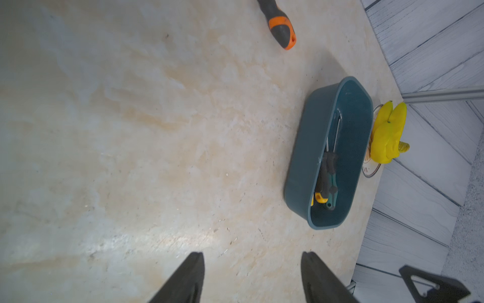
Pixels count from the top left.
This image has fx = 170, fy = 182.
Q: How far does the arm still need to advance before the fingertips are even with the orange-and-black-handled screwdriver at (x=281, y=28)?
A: 21.3 cm.
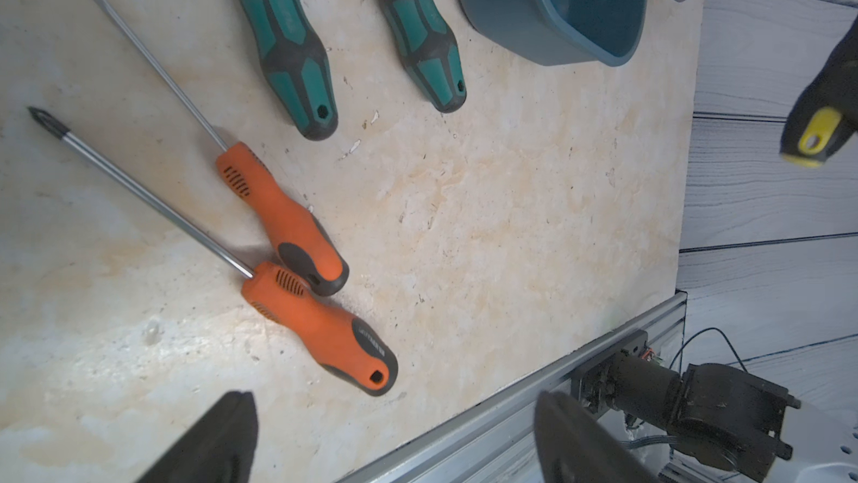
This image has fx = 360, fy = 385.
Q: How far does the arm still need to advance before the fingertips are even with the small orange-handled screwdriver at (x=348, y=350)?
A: 6.9 cm.
